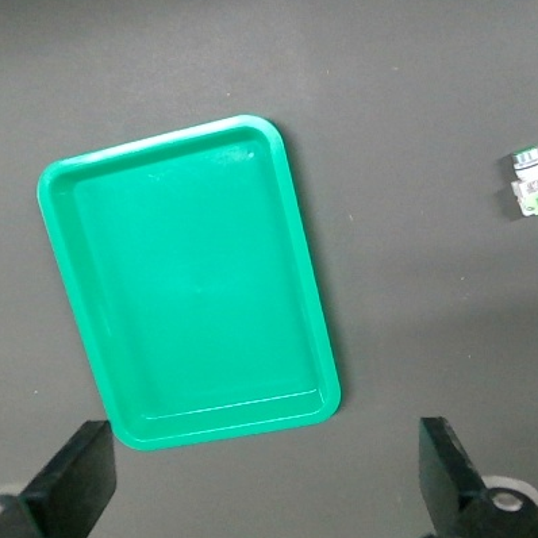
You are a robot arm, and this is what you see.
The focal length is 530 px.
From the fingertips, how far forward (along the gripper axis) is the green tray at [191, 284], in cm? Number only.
41.0
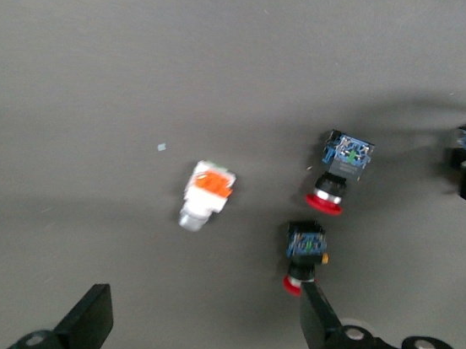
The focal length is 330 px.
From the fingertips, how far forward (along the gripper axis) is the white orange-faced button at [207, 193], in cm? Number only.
14.6
